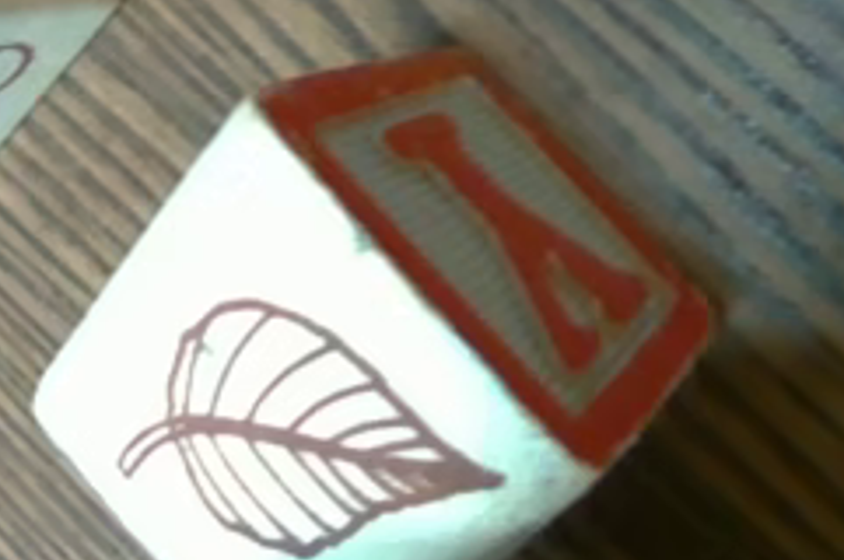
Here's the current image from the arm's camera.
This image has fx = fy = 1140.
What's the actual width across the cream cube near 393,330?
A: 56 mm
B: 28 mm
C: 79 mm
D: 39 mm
D
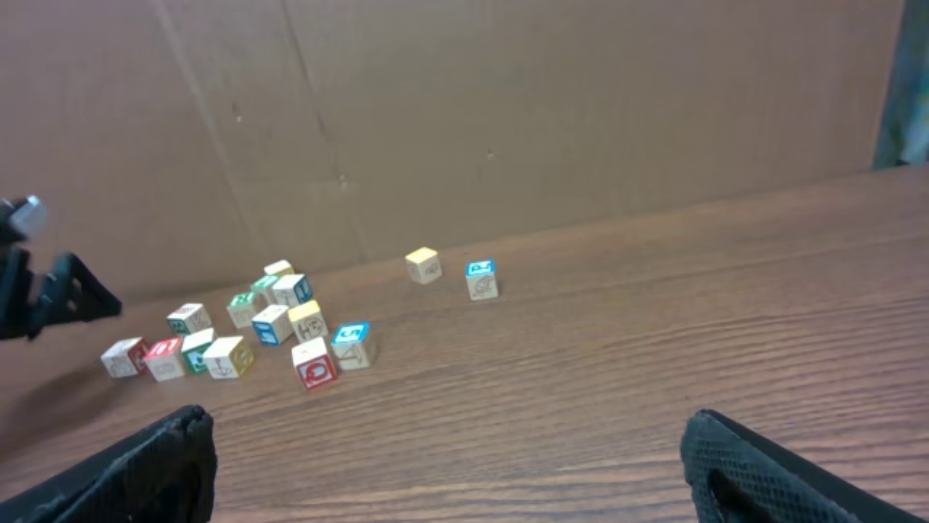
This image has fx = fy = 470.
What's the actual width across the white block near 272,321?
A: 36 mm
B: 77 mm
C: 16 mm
A
